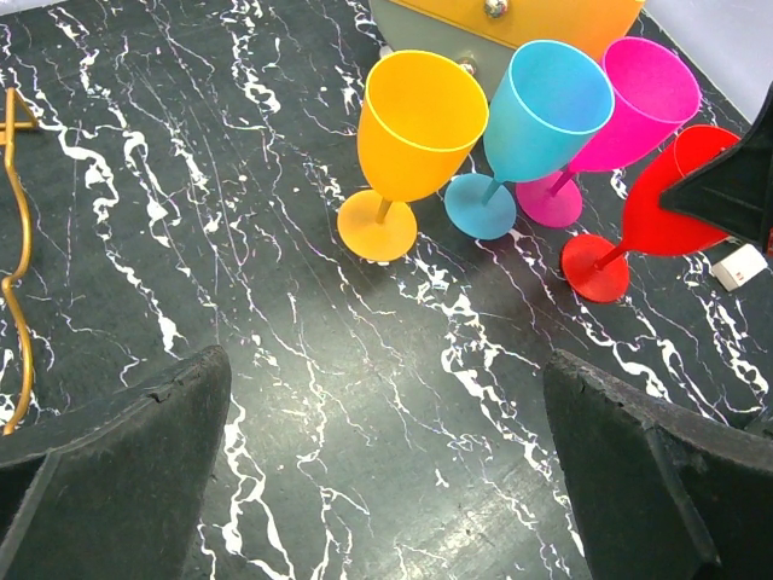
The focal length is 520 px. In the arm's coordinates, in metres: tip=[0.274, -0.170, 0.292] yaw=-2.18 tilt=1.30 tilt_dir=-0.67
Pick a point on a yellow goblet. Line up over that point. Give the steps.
Yellow goblet: at (423, 126)
Where the gripper would land: (309, 460)
Offset right in the image ≈ 0.061 m
Offset up in the image ≈ 0.235 m
Image right, in the arm's axes = (cos(yaw), sin(yaw)) = (cos(-2.18), sin(-2.18)) = (-0.572, -0.820)
Image up, in the arm's axes = (-sin(yaw), cos(yaw)) = (0.820, -0.572)
Move = offset right · image right + offset up · image up = 0.061 · (-0.572, -0.820) + 0.235 · (0.820, -0.572) = (0.158, -0.184) m
Goal = tip + move = (0.274, -0.170) + (0.158, -0.184) = (0.432, -0.354) m
Length of the move = √(0.158² + (-0.184)²) = 0.243 m
Lined up before moving (within 0.02 m)? 0.243 ≥ 0.02, so no
